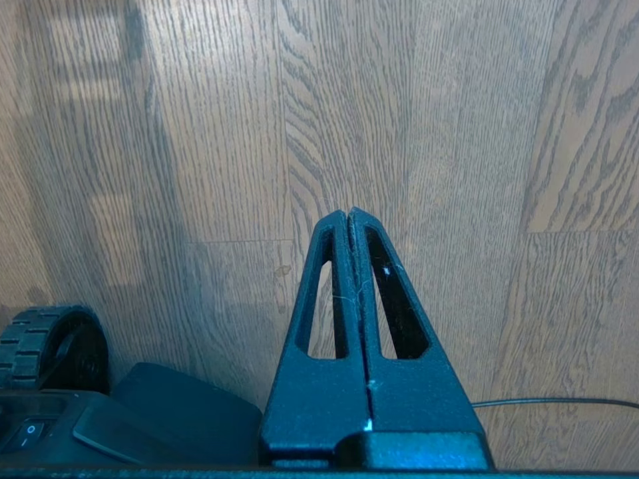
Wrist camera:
The wheel at (46, 342) appears at a camera distance of 438 mm.
Out of the surface at (129, 299) and the surface at (145, 434), closest to the camera is the surface at (145, 434).
Of the surface at (591, 68) and the surface at (241, 346), the shallower in depth is the surface at (591, 68).
As far as I can tell, the surface at (200, 357) is 563 mm from the camera.
The camera is separated from the surface at (176, 255) by 503 mm.
The camera is separated from the surface at (149, 289) by 523 mm.
